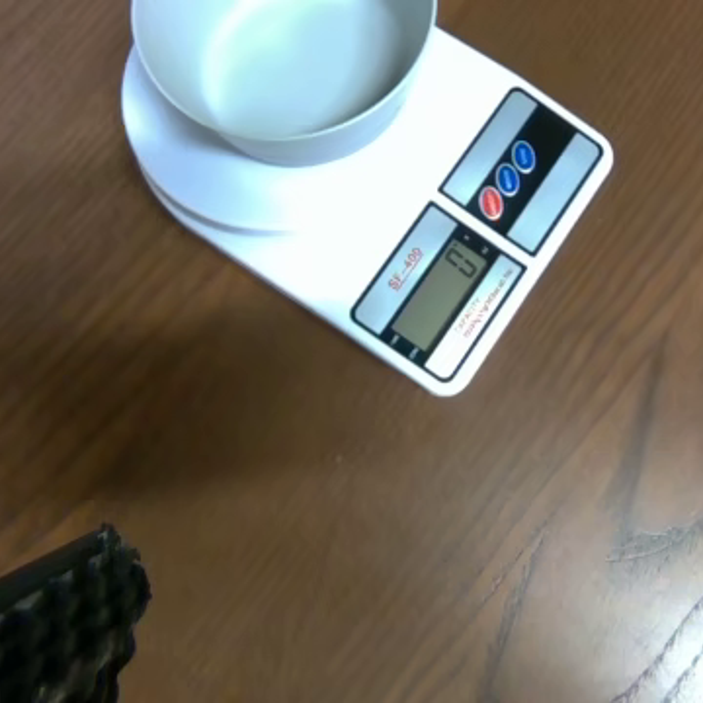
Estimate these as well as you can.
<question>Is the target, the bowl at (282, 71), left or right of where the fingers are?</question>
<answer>left</answer>
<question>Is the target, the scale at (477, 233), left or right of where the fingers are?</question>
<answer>right</answer>
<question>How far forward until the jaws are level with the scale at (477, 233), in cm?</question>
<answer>22.1</answer>
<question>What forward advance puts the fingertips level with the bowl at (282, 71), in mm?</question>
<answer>241</answer>
